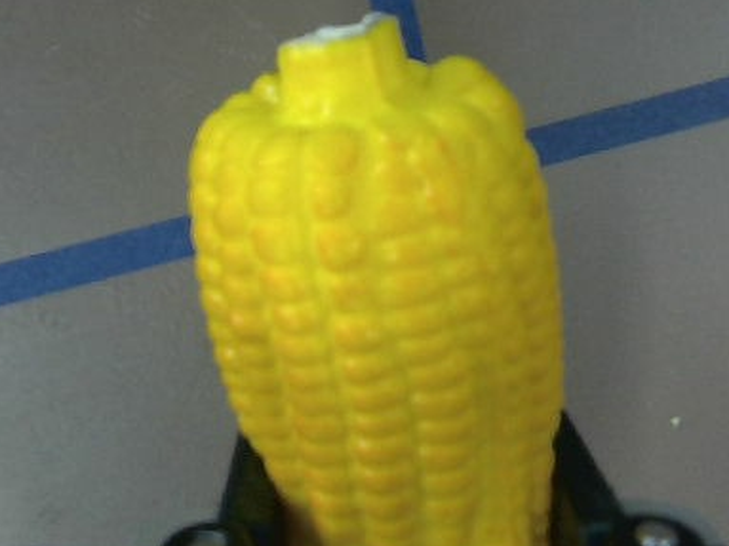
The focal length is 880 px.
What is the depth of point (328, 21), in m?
0.200
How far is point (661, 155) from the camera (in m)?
0.214
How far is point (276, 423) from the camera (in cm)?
11.5
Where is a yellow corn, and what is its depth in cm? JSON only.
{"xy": [374, 314], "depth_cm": 10.3}
